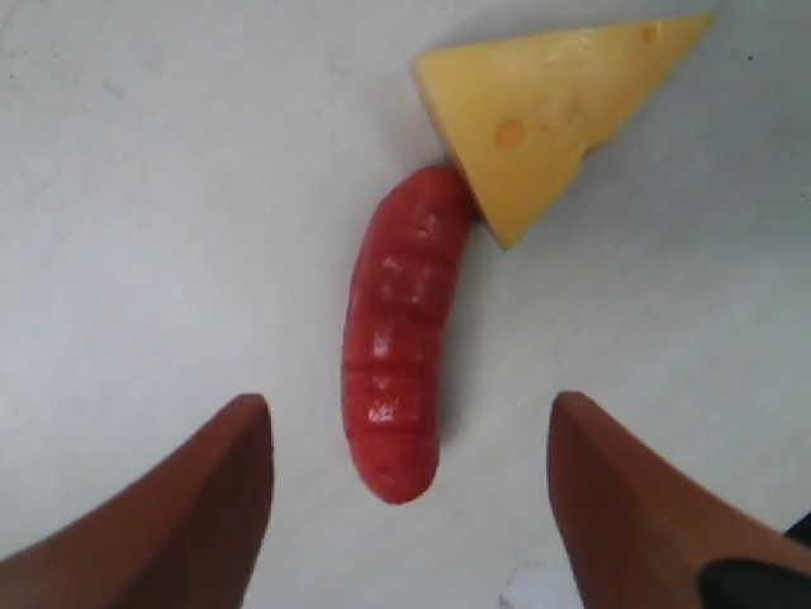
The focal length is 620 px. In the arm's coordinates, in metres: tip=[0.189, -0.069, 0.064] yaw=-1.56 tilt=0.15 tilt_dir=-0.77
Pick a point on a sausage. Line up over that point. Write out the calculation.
Sausage: pixel (399, 343)
Going straight down, the gripper lands at: (391, 359)
Offset right in the image ~ 0.002 m
Offset up in the image ~ 0.004 m
Image right, in the arm's axes = (cos(yaw), sin(yaw)) = (cos(-1.56), sin(-1.56)) = (0.011, -1.000)
Image up, in the arm's axes = (-sin(yaw), cos(yaw)) = (1.000, 0.011)
Move = offset right * image right + offset up * image up = 0.002 * (0.011, -1.000) + 0.004 * (1.000, 0.011) = (0.004, -0.002) m
Goal = tip + move = (0.189, -0.069) + (0.004, -0.002) = (0.193, -0.071) m
Length of the move = sqrt(0.004**2 + (-0.002)**2) = 0.004 m
Lined up before the move (within 0.02 m)? 0.004 < 0.02, so yes
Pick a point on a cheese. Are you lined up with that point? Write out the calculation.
Cheese: pixel (544, 114)
Going straight down, the gripper lands at: (391, 359)
Offset right in the image ~ 0.036 m
Offset up in the image ~ 0.061 m
Image right, in the arm's axes = (cos(yaw), sin(yaw)) = (cos(-1.56), sin(-1.56)) = (0.011, -1.000)
Image up, in the arm's axes = (-sin(yaw), cos(yaw)) = (1.000, 0.011)
Move = offset right * image right + offset up * image up = 0.036 * (0.011, -1.000) + 0.061 * (1.000, 0.011) = (0.061, -0.035) m
Goal = tip + move = (0.189, -0.069) + (0.061, -0.035) = (0.250, -0.104) m
Length of the move = sqrt(0.061**2 + (-0.035)**2) = 0.070 m
Lined up (within 0.02 m)? 0.070 >= 0.02, so no
